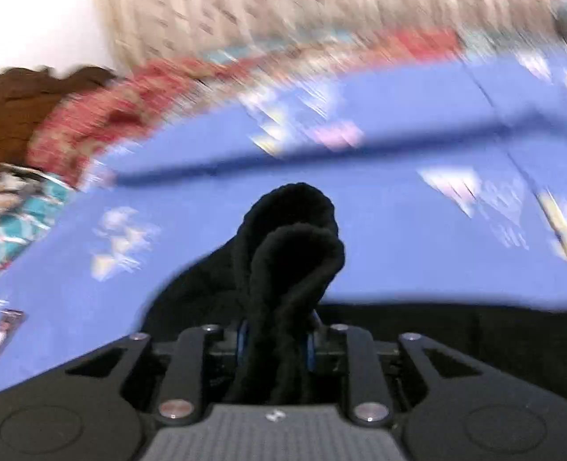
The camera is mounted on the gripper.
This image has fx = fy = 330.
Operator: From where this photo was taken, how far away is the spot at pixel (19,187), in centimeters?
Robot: 67.7 centimeters.
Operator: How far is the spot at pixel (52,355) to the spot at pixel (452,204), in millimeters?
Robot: 532 millimeters.
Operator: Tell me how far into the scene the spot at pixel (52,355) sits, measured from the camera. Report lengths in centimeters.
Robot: 31.6 centimeters.
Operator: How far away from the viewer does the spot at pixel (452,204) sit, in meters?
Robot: 0.366 meters.
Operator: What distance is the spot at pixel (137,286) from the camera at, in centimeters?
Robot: 39.7 centimeters.
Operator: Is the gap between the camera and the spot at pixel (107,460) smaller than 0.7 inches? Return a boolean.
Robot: False
